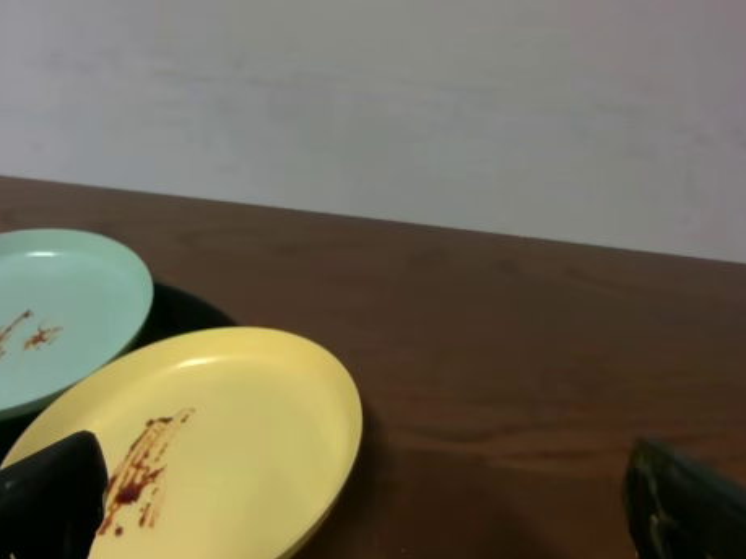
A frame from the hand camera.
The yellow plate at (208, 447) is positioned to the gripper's left.
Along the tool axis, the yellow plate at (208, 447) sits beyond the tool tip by 14.9 cm.
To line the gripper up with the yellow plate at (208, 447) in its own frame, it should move 8.0 cm to the left and 12.2 cm down.
